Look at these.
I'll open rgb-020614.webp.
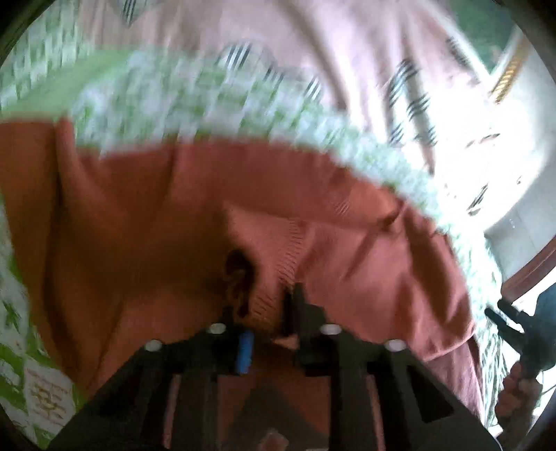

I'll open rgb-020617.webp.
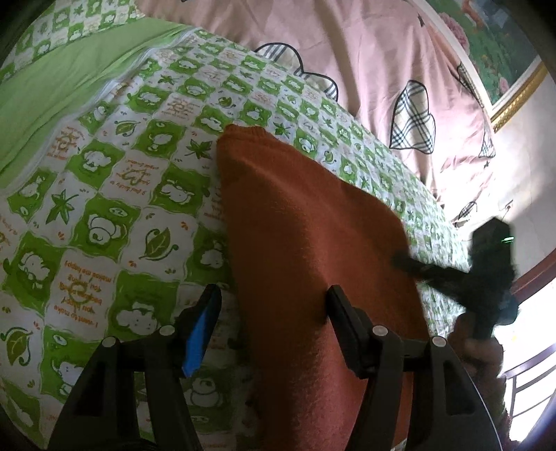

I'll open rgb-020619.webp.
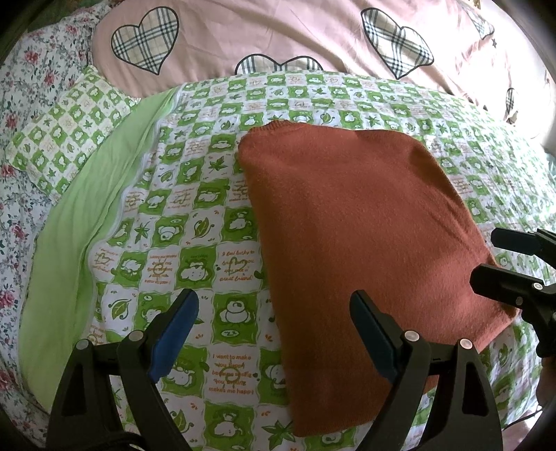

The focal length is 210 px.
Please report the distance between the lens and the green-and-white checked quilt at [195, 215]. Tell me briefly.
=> Close to 9.1 in.
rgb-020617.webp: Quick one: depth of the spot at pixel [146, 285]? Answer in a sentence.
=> The depth is 4.4 in.
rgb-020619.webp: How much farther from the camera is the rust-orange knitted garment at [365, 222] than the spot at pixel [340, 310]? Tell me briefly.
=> Close to 1.3 in.
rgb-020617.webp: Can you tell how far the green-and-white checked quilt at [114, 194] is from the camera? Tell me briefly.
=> Roughly 4.7 in.
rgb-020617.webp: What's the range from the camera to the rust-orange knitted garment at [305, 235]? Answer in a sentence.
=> It's about 5.2 in away.
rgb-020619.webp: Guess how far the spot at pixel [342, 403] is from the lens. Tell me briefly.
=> Looks like 4.2 in.
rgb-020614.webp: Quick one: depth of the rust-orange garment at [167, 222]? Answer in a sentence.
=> The rust-orange garment at [167, 222] sits about 5.3 in away.
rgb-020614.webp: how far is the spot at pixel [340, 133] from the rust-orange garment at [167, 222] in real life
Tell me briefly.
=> roughly 11.3 in
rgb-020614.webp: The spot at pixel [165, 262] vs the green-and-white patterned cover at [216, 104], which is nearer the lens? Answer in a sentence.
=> I'd say the spot at pixel [165, 262].
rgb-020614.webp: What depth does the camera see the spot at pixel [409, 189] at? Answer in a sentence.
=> I'd say 13.3 in.
